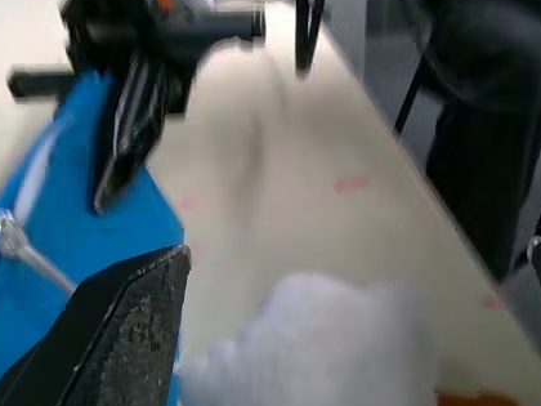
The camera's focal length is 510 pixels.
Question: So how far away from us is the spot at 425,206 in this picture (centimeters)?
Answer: 25.1 cm

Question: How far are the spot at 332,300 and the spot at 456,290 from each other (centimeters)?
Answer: 8.7 cm

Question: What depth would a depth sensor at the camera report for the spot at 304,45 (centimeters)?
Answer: 25.2 cm

